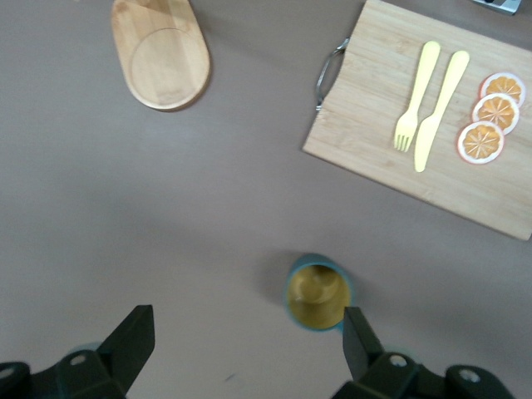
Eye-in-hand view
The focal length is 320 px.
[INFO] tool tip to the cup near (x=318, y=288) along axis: 30.3 centimetres.
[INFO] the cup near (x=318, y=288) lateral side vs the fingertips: Right.
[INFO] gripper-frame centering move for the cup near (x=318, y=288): Right 8.4 centimetres and down 9.1 centimetres.
